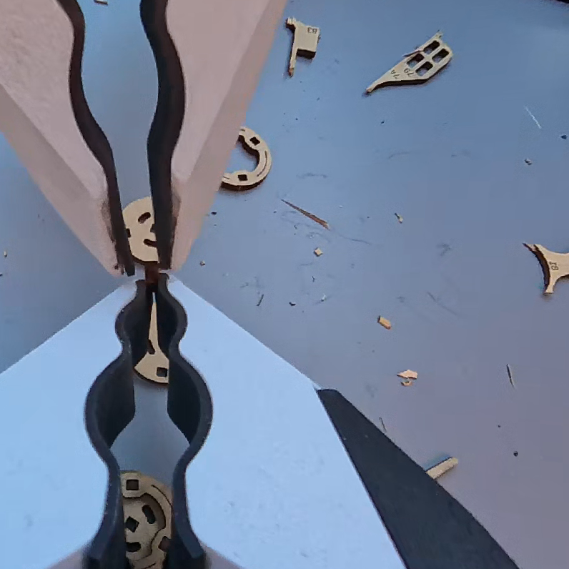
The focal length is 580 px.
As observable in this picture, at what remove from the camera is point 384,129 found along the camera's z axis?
9.34 inches

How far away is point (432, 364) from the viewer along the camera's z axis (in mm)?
199

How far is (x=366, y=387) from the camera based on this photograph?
0.19m

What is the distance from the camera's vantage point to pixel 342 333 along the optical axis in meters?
0.19

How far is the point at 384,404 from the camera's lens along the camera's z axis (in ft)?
0.61

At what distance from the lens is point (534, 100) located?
0.888 feet

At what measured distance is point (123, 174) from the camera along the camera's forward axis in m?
0.19

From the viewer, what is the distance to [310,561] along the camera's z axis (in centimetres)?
6.8

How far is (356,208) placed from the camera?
21.6 centimetres
